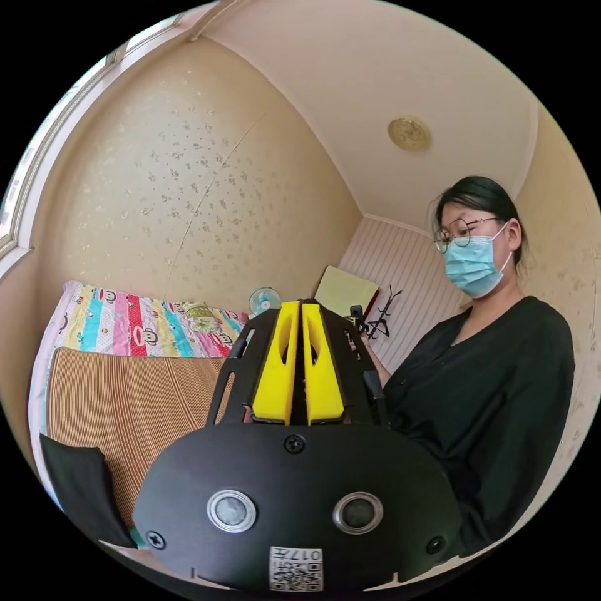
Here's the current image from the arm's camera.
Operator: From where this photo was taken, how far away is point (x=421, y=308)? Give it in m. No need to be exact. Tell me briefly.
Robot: From the viewpoint of this photo, point (x=421, y=308) is 2.33m away.
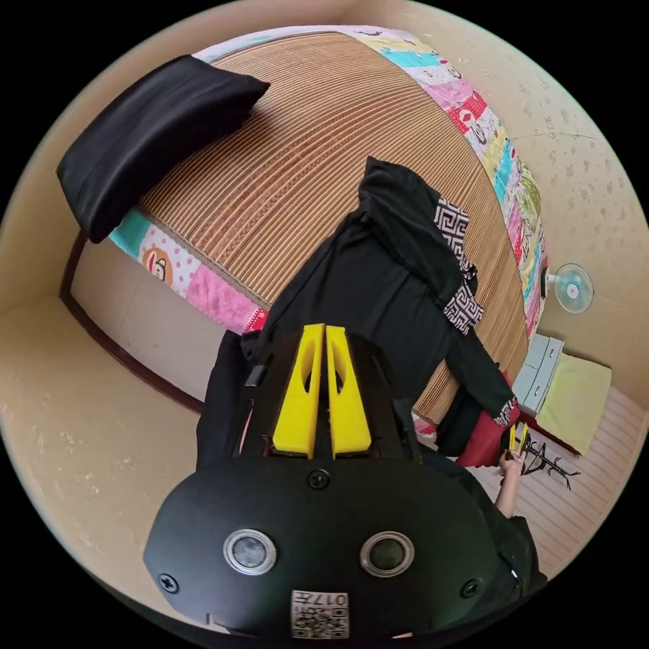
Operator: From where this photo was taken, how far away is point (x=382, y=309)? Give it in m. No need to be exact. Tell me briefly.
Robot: From the viewpoint of this photo, point (x=382, y=309) is 0.35m away.
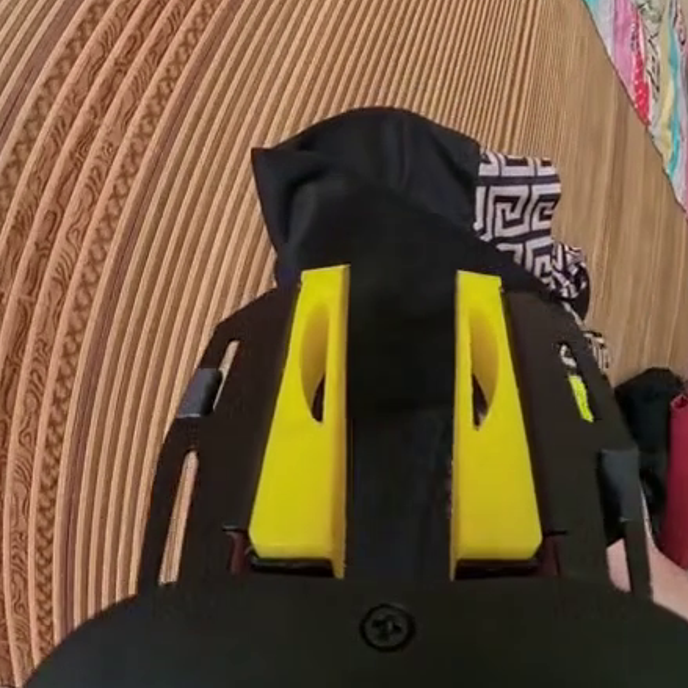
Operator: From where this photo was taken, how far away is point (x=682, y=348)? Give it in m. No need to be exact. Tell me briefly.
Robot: From the viewpoint of this photo, point (x=682, y=348) is 0.99m away.
